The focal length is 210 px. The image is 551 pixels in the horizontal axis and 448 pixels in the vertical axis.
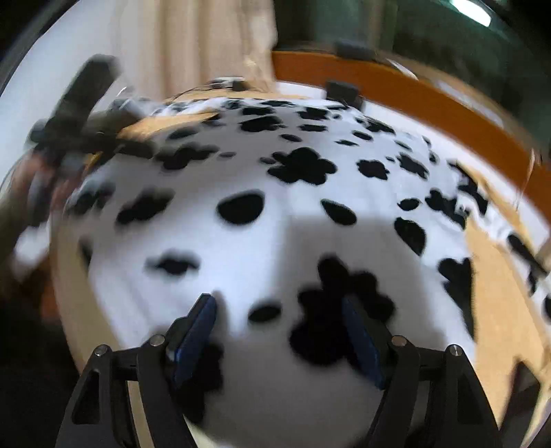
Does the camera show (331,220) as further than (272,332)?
Yes

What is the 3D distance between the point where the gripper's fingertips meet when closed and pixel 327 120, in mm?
291

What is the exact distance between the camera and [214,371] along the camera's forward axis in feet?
0.266

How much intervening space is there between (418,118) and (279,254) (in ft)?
1.792

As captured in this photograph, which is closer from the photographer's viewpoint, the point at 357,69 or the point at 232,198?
the point at 232,198

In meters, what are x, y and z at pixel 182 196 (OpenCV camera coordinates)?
(-0.073, -0.034, 0.148)

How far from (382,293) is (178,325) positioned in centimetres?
10.7

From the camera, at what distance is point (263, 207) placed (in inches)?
5.61

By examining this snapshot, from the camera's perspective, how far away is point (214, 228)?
5.09 inches

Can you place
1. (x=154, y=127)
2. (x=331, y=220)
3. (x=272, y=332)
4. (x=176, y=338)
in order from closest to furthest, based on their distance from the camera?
(x=176, y=338), (x=272, y=332), (x=331, y=220), (x=154, y=127)

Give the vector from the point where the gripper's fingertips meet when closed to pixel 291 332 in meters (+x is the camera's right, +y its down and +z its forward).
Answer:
(0.005, 0.007, -0.034)

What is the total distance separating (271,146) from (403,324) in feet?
0.647

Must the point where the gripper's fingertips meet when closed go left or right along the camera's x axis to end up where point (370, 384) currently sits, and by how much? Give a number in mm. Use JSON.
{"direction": "right", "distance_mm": 43}

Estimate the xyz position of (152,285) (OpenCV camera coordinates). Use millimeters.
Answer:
(-70, 25, 102)

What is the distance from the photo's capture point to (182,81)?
2.281 ft

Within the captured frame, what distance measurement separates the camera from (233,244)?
0.123 meters

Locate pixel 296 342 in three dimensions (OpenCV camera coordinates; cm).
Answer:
(0.9, 4.8, 9.3)

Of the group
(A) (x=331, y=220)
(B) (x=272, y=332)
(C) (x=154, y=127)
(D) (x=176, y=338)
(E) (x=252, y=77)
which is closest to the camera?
(D) (x=176, y=338)

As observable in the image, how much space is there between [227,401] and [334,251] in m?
0.101

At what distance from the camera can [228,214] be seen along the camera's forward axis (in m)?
0.137

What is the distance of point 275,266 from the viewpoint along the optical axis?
0.116 m

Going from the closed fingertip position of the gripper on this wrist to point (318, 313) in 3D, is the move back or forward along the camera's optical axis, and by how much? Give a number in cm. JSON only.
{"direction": "back", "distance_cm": 2.7}

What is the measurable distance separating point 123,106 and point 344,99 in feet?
1.911

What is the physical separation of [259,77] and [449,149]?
2.087ft

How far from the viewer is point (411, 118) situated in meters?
0.398

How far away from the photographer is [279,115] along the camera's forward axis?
0.290m
